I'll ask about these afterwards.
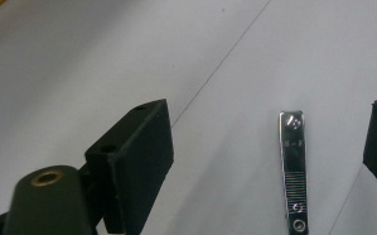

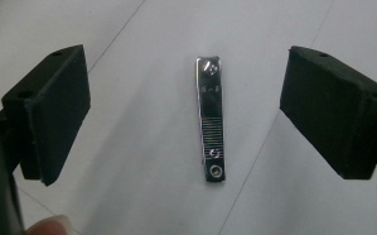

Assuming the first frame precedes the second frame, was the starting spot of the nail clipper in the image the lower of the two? yes
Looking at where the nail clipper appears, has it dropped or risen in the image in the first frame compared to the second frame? dropped
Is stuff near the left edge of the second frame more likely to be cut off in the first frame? no
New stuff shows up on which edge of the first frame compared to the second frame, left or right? left
